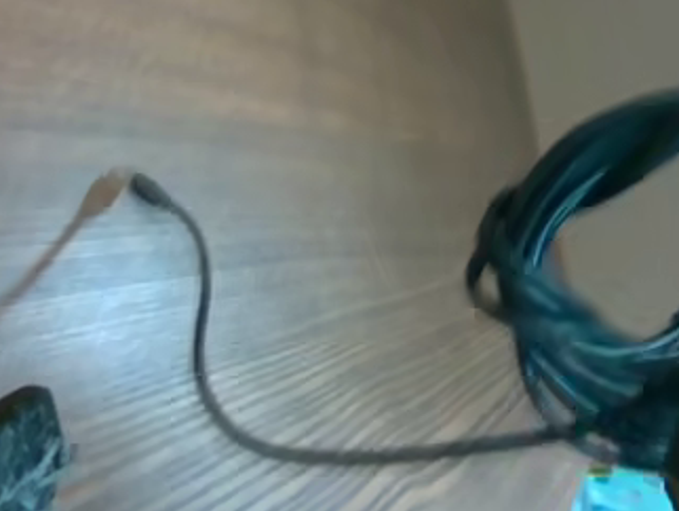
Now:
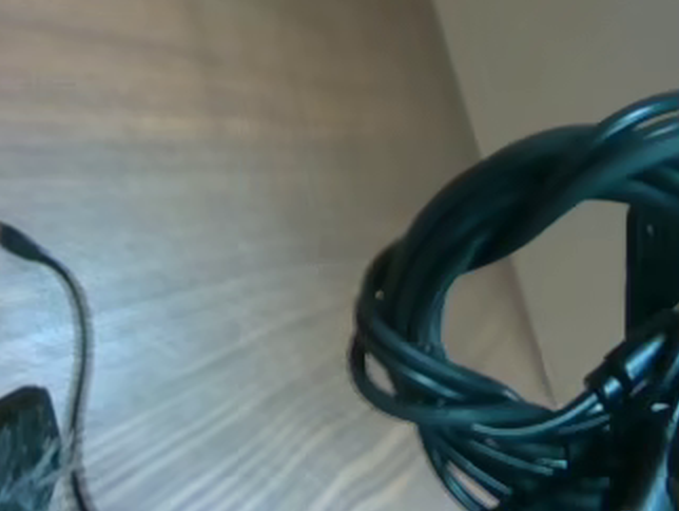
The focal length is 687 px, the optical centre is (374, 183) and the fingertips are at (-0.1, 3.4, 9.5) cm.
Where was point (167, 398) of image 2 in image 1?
[258, 357]
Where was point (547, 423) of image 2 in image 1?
[635, 348]
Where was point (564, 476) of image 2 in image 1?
[641, 401]
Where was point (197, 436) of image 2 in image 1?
[281, 396]
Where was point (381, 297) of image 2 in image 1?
[504, 222]
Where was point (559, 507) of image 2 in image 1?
[635, 429]
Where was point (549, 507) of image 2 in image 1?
[626, 428]
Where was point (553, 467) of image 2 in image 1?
[633, 392]
